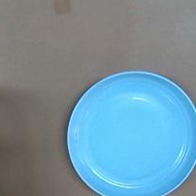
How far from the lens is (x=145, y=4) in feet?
1.844

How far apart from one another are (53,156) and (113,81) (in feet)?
0.490

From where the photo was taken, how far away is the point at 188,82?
57.0 centimetres

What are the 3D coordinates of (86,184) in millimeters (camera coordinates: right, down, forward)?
(-18, 138, 578)

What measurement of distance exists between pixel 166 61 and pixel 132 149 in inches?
5.61

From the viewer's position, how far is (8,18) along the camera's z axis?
1.838 feet

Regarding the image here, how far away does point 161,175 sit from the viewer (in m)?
0.567

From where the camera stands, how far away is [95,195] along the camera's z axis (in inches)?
22.83

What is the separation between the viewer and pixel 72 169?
0.577m

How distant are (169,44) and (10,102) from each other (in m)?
0.257

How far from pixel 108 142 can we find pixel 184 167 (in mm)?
123

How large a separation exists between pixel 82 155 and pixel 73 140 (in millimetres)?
29

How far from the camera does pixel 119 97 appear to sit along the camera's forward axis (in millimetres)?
560

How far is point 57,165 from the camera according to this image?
57.6 centimetres

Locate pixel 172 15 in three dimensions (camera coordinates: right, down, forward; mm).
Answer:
(110, -120, 564)

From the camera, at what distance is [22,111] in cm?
57.0

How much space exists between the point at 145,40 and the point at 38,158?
24.3cm

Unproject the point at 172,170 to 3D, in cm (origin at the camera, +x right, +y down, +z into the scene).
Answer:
(11.4, 11.2, 56.6)
